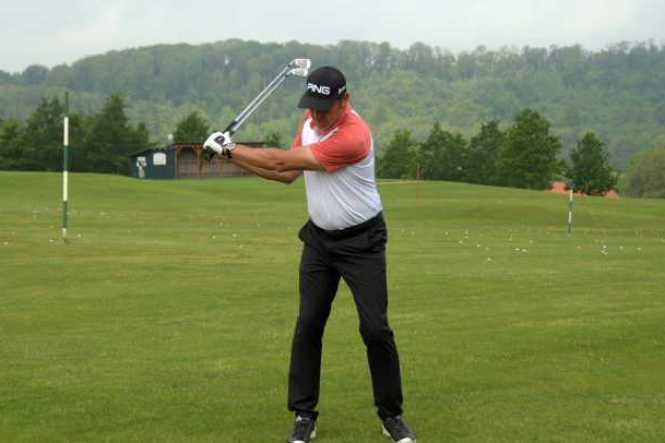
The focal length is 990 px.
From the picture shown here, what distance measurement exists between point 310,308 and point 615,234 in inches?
1456

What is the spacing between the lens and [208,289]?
56.1 feet

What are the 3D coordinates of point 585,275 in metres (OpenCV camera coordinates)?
(5.08, 1.08, 19.89)

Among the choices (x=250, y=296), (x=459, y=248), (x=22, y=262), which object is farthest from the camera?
(x=459, y=248)

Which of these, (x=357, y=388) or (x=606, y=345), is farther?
(x=606, y=345)

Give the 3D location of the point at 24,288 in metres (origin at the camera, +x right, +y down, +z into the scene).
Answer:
(-5.38, 1.17, 17.21)

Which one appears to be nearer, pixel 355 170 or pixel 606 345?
pixel 355 170

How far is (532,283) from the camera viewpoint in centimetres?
1831

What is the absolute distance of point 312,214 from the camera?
25.7ft

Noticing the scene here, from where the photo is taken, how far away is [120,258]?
23.1m

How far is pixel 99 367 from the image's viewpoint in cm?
1029

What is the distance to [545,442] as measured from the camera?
24.0 ft

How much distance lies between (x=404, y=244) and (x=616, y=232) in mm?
16811

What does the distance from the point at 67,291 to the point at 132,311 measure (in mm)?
2843

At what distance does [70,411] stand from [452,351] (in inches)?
180

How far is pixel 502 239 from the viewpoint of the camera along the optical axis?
34.9 meters

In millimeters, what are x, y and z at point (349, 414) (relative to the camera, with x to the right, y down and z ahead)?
(149, 1645, 8435)

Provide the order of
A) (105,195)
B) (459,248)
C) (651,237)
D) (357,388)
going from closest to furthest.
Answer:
1. (357,388)
2. (459,248)
3. (651,237)
4. (105,195)

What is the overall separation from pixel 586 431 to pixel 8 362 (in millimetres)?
6169

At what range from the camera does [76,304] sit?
15.2 m

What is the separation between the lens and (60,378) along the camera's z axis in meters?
9.73

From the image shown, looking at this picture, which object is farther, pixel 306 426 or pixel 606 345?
pixel 606 345

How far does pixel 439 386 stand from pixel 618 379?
1.84 metres
